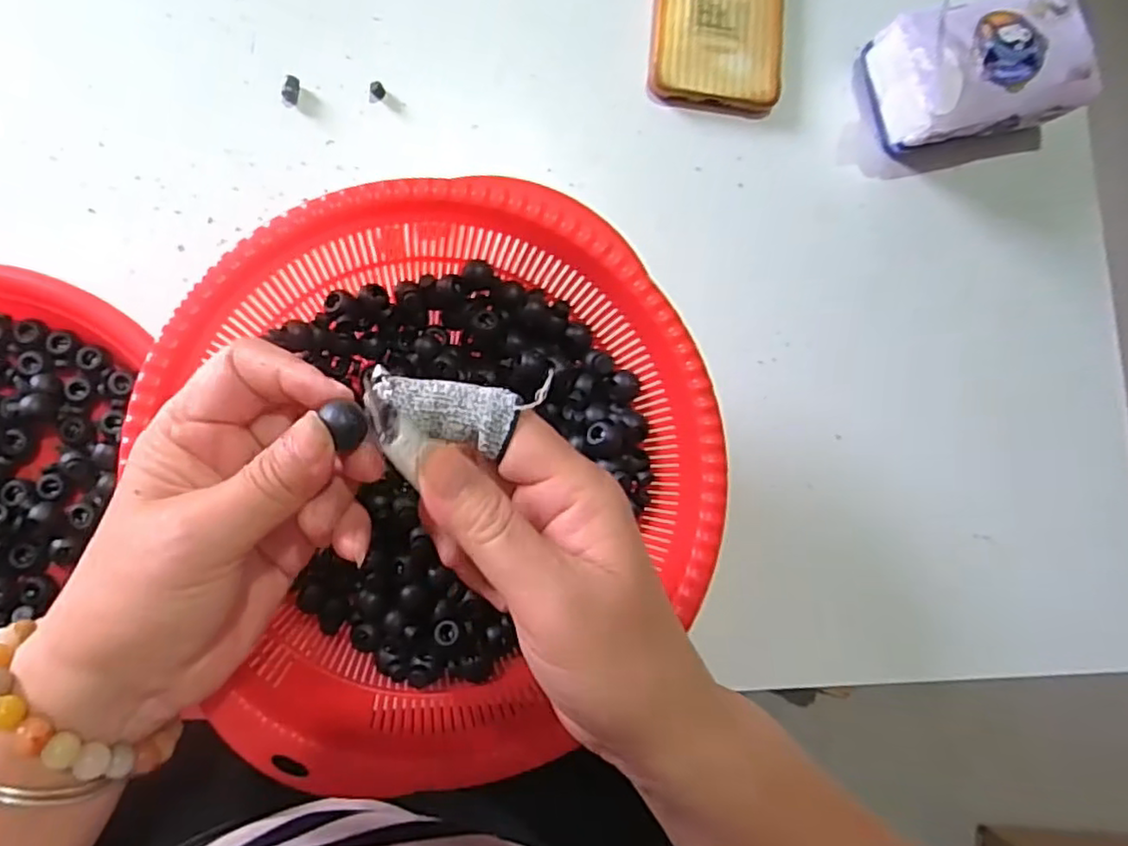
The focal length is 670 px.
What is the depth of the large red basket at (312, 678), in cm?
30.9
